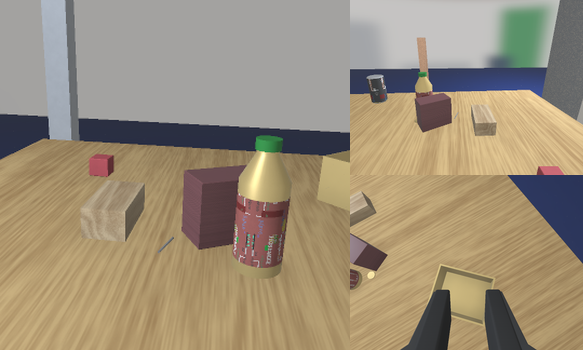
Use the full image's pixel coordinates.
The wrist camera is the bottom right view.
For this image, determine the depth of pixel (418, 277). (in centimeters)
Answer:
48 cm, roughly.
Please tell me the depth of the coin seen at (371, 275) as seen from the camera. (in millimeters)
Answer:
Looks like 486 mm.
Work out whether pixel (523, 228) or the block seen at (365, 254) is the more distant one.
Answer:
I'd go with pixel (523, 228).
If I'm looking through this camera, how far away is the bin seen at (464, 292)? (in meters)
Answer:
Roughly 0.45 m from the viewpoint.
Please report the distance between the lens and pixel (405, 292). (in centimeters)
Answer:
That's 47 cm.
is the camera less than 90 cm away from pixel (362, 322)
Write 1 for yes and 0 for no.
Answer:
1
